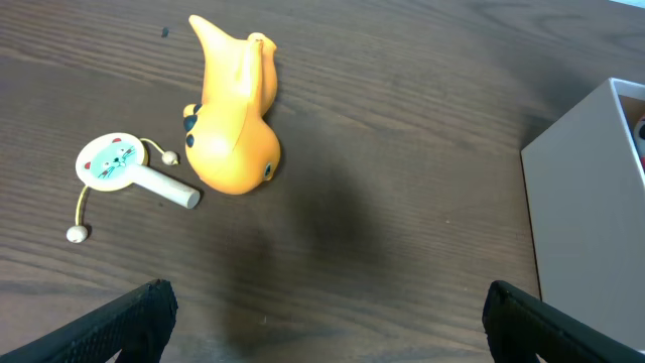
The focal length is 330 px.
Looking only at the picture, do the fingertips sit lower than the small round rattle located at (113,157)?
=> Yep.
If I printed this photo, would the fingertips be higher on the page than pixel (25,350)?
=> Yep.
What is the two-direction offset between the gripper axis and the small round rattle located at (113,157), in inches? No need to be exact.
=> The sideways and vertical offset from the gripper's axis to the small round rattle located at (113,157) is 7 inches left and 1 inch down.
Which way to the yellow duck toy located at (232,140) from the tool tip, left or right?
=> It's left for the yellow duck toy located at (232,140).
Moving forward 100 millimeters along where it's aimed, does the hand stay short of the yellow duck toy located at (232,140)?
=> Yep.
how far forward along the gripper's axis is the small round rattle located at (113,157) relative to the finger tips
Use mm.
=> 168 millimeters or so.
